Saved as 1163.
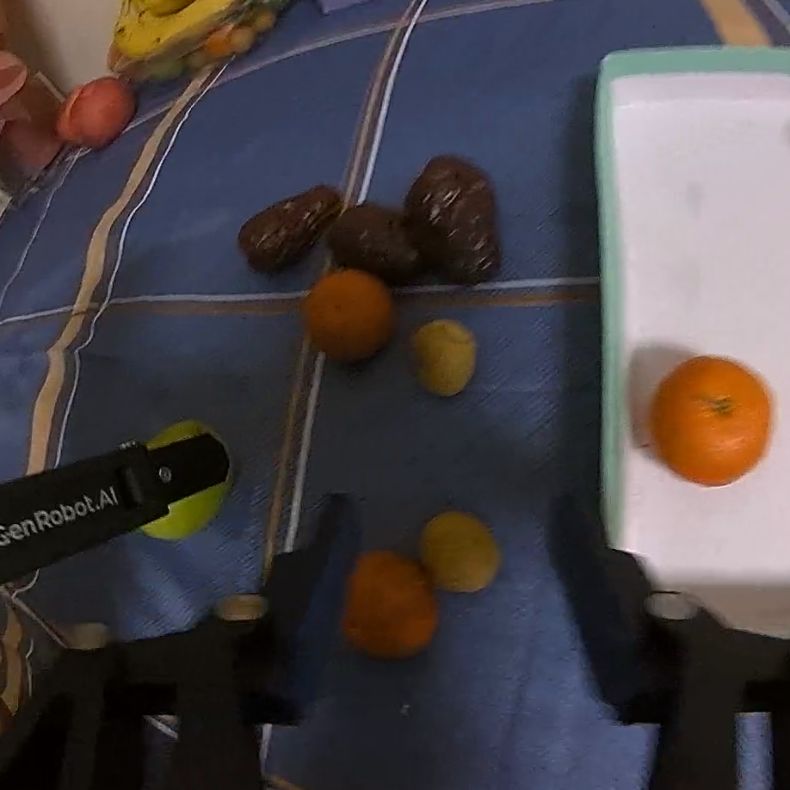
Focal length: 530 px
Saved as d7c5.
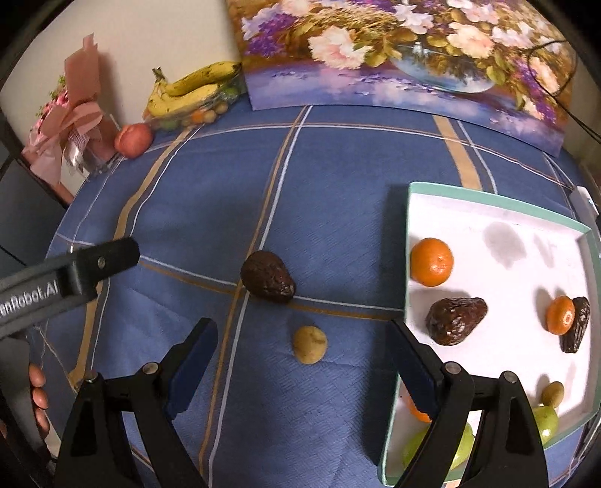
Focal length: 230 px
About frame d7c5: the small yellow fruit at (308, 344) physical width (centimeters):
2.4
